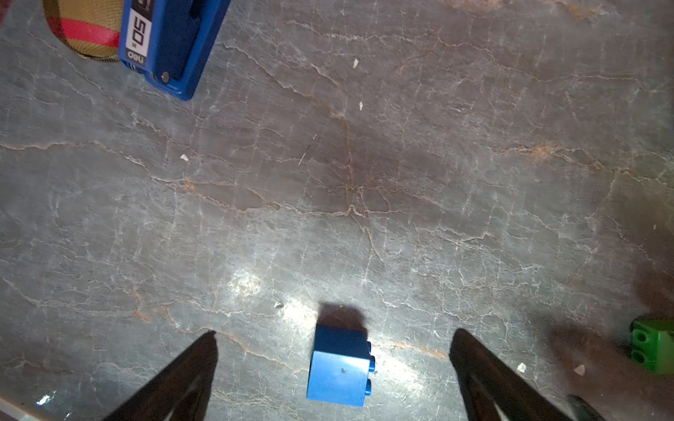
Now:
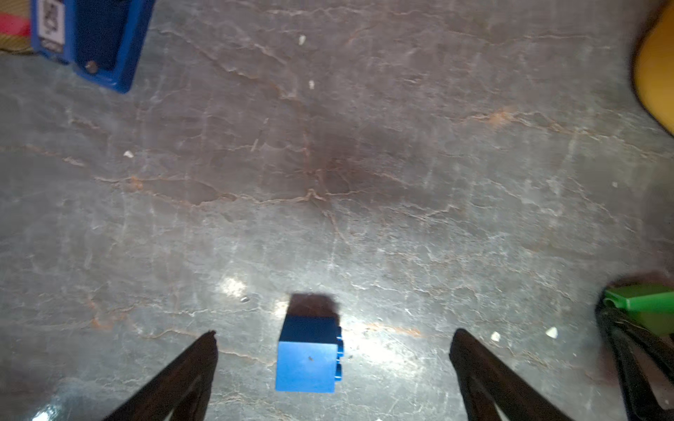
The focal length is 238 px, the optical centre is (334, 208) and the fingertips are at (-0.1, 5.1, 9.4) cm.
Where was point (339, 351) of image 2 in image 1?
[371, 366]
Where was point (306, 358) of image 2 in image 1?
[339, 370]
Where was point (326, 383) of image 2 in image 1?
[356, 397]
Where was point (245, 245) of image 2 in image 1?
[284, 253]
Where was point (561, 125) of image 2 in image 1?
[603, 163]
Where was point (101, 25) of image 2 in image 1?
[177, 40]
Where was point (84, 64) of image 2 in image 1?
[159, 75]
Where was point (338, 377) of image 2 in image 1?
[367, 392]
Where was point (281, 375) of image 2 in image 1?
[313, 384]
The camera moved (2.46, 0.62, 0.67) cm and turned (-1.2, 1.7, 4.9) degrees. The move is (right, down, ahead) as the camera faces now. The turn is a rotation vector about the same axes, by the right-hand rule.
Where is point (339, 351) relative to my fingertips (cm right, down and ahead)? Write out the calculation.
Match in image 1: (371, 366)
Lens distortion: small
With the camera's turn undone = (371, 366) rotated by (1.2, -1.7, -4.9) degrees = (376, 355)
Shift in x = 376 − 339 = 37 px
Pixels from centre = 376 − 334 = 42 px
Depth = (focal length × move right − pixels from centre × move ahead) / shift = (238 × 2.46 − 42 × 0.67) / 37 = (585.48 − 28.14) / 37 = 557.34 / 37 = 15.1 cm
Right of the camera ≈ 0.3 cm
Down from the camera ≈ 8.5 cm
Offset = (right, down, depth) − fingertips = (0.3, 8.5, 15.1) − (-0.1, 5.1, 9.4) = (0.4, 3.4, 5.7) cm
Between the fingers? no
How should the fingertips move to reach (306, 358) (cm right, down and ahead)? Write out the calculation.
Match in image 1: (339, 370)
Lens distortion: small
With the camera's turn undone = (339, 370) rotated by (1.2, -1.7, -4.9) degrees = (345, 362)
Shift in x = 345 − 306 = 39 px
Pixels from centre = 345 − 334 = 11 px
Depth = (focal length × move right − pixels from centre × move ahead) / shift = (238 × 2.46 − 11 × 0.67) / 39 = (585.48 − 7.37) / 39 = 578.11 / 39 = 14.8 cm
Right of the camera ≈ -1.7 cm
Down from the camera ≈ 8.7 cm
Offset = (right, down, depth) − fingertips = (-1.7, 8.7, 14.8) − (-0.1, 5.1, 9.4) = (-1.6, 3.6, 5.4) cm
Between the fingers? no
